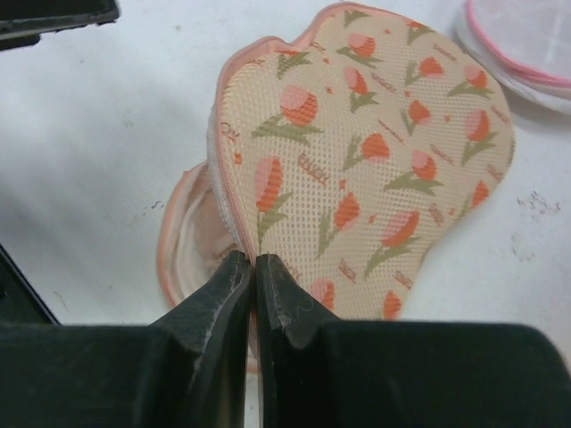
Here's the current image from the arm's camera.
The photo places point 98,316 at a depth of twenty-seven centimetres.
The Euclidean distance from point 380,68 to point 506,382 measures twenty-eight centimetres.
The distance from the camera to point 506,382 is three centimetres.
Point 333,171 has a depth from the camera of nineteen centimetres.
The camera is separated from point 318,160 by nineteen centimetres.
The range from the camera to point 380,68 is twenty-eight centimetres.
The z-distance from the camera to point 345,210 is nineteen centimetres.
